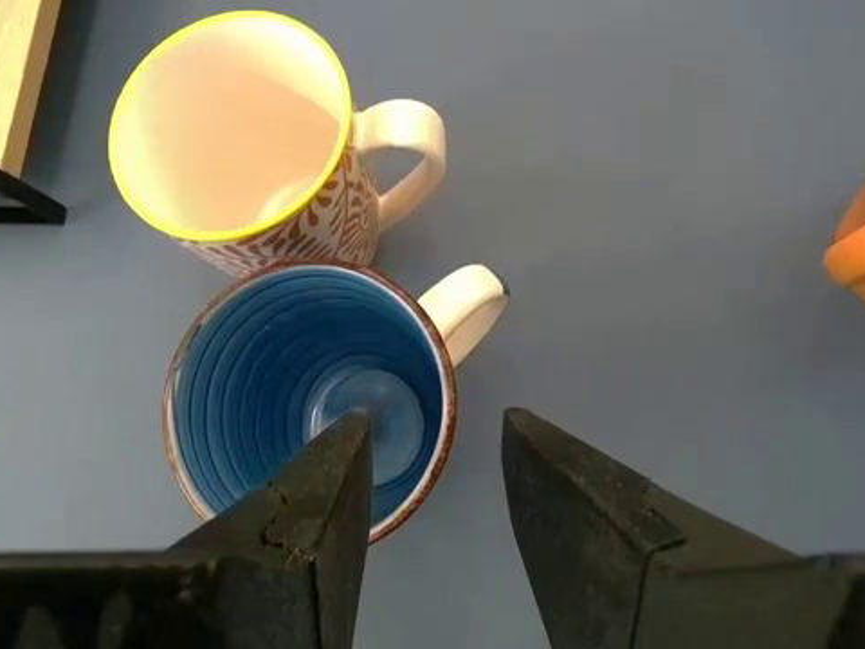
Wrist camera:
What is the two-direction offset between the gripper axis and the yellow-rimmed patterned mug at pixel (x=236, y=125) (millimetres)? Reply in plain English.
To line the gripper up with the yellow-rimmed patterned mug at pixel (x=236, y=125) in its own frame, it should move 68 millimetres left and 53 millimetres up.
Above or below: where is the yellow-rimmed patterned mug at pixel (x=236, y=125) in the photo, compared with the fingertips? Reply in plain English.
The yellow-rimmed patterned mug at pixel (x=236, y=125) appears above the fingertips in the photo.
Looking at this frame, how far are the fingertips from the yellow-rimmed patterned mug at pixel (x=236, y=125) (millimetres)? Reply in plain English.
The gap between the jaw tips and the yellow-rimmed patterned mug at pixel (x=236, y=125) is about 167 millimetres.
